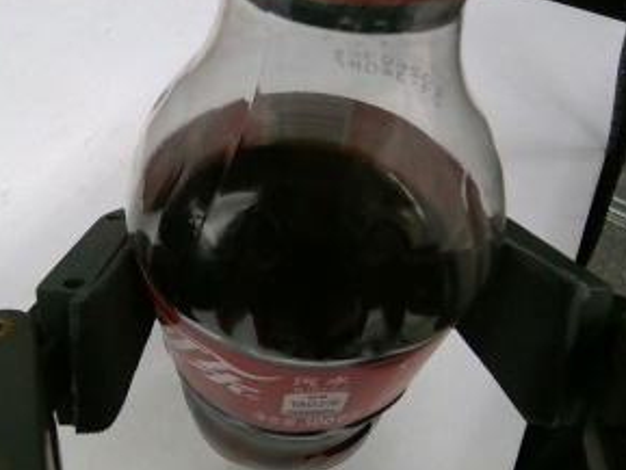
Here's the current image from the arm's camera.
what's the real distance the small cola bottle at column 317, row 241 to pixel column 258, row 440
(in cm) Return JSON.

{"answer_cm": 5.5}

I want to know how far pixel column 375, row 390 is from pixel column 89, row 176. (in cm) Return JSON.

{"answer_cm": 22.7}

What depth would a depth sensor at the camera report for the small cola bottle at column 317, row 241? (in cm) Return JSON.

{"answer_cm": 6.7}

